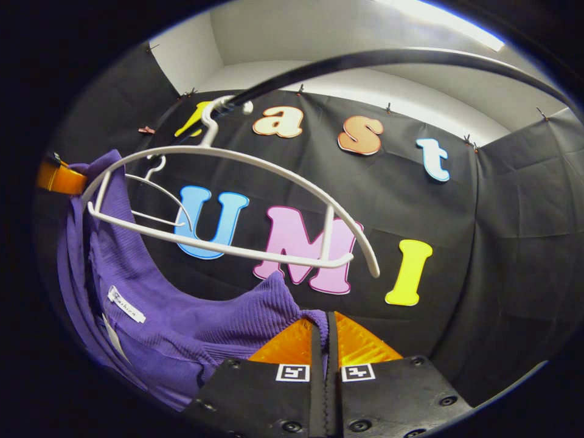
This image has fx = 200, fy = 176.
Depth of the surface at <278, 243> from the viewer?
around 66.1cm
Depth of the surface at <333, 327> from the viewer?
around 10.5cm
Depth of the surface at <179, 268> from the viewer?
around 64.1cm
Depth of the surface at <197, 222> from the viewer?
around 69.4cm
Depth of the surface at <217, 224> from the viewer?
around 68.8cm
